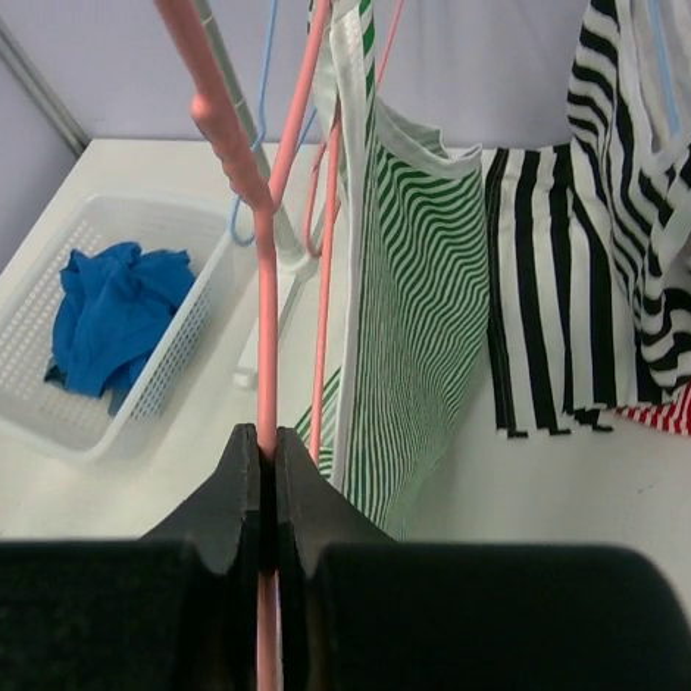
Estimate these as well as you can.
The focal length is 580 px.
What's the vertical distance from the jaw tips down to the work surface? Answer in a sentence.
The tips are 43.6 cm up.
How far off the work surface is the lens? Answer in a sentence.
It's 56.7 cm up.
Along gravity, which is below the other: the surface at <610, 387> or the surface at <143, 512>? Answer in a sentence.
The surface at <143, 512> is lower.
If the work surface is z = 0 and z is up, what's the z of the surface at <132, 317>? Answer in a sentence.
It's 10.2 cm up.
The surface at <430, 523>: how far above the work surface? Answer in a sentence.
Its height is 0.0 cm.
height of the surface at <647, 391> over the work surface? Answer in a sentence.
Its height is 4.2 cm.
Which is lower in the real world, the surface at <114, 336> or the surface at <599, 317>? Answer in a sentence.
The surface at <599, 317> is lower.
